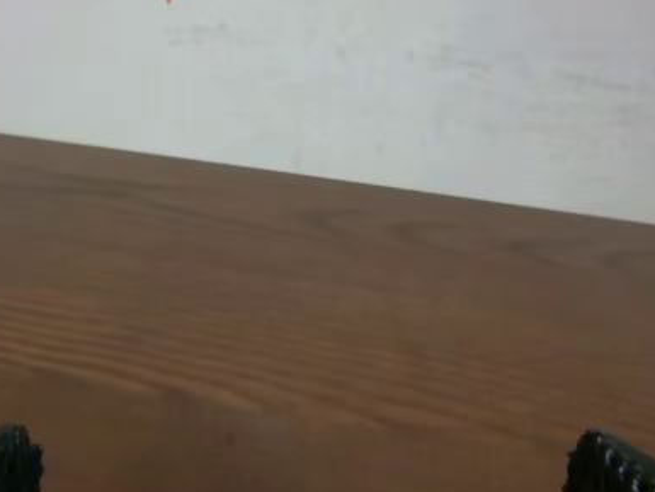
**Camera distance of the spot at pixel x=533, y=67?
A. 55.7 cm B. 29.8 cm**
A

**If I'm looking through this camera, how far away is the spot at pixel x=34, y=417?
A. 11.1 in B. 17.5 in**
A

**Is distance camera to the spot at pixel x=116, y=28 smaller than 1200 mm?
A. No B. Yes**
B

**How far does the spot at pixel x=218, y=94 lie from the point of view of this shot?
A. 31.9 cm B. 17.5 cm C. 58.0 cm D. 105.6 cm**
C

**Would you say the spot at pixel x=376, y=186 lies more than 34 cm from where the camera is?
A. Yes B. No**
A

